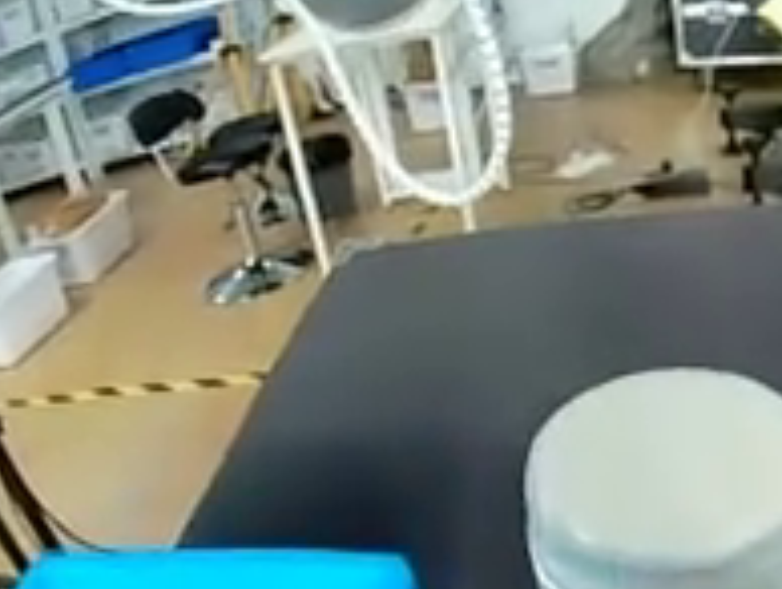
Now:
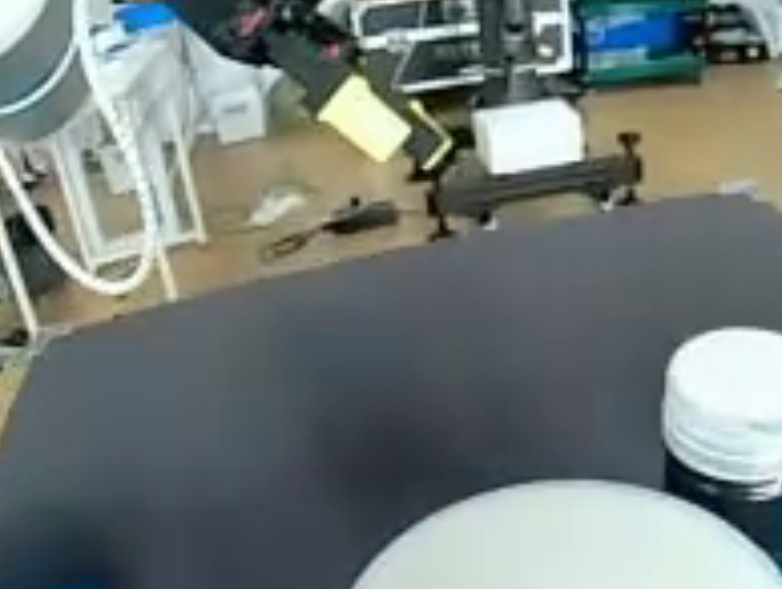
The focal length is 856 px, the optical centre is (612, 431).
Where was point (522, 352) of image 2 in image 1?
out of view
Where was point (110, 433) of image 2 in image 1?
[420, 362]
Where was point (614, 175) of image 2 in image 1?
out of view
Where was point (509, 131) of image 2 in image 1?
out of view
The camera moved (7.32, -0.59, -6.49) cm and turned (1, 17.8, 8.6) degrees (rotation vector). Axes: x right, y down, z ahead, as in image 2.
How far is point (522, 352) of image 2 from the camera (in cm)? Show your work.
Same point in image 1: out of view, so can't triangulate
Depth by eye ≈ 58.2 cm
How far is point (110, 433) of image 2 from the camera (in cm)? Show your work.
Same point in image 1: (420, 362)
Lens distortion: too large to triangulate
Depth by eye ≈ 52.3 cm
